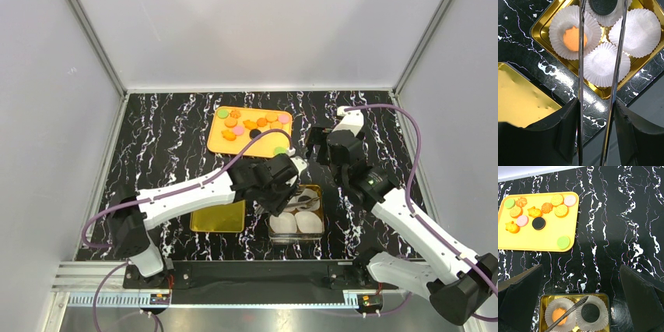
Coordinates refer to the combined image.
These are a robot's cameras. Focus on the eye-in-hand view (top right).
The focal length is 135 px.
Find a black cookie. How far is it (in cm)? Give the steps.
Position in the image: (603, 6)
Edges: (591, 7), (615, 7)
Span in pixels = 615 - 591 = 24 px
Physical span ≈ 4.1 cm
Depth = focal length * physical span / span in pixels = 135 * 4.1 / 24 = 23.1 cm
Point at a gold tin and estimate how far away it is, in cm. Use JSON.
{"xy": [627, 76], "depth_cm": 25.2}
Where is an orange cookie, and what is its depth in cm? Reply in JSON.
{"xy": [575, 38], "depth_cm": 23.3}
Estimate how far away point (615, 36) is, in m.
0.23
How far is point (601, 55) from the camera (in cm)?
25.1
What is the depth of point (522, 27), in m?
0.24
